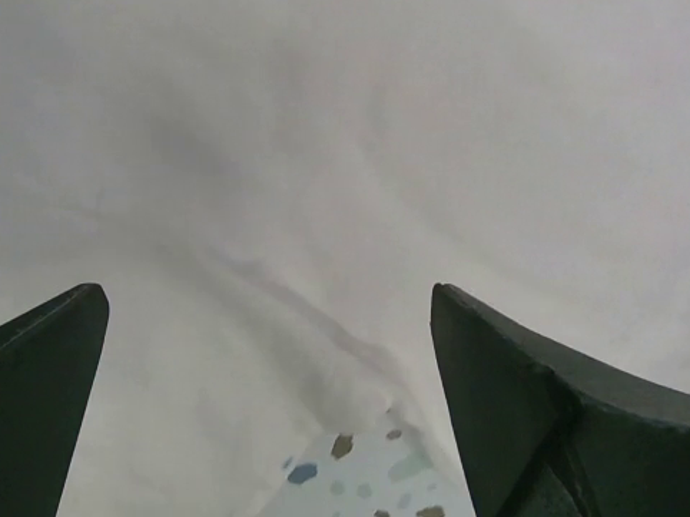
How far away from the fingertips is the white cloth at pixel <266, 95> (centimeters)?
My estimate: 10 cm.
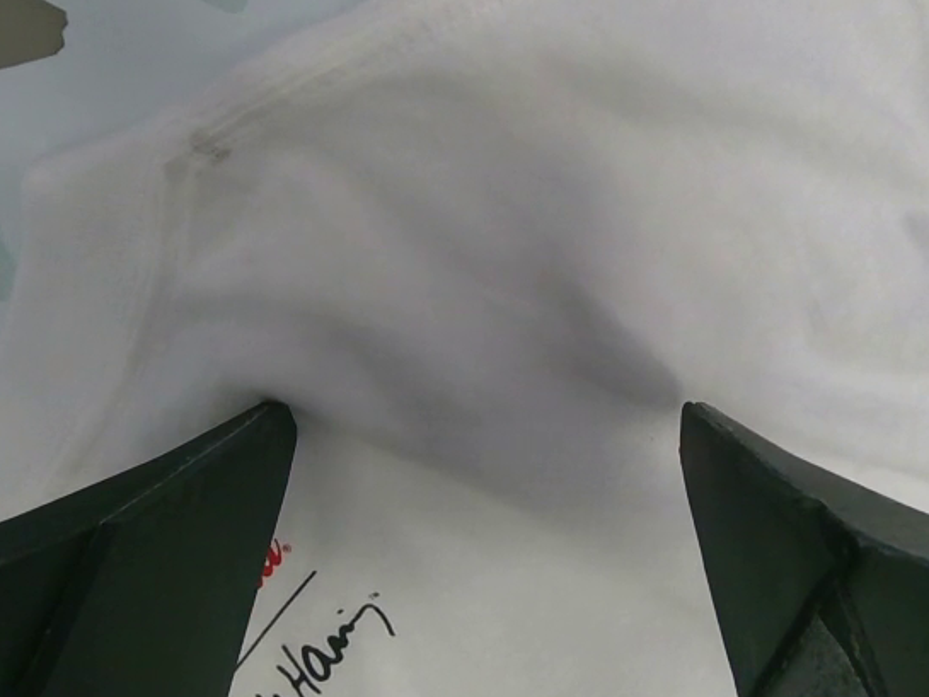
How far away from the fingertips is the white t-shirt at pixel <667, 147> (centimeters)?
My estimate: 7 cm.
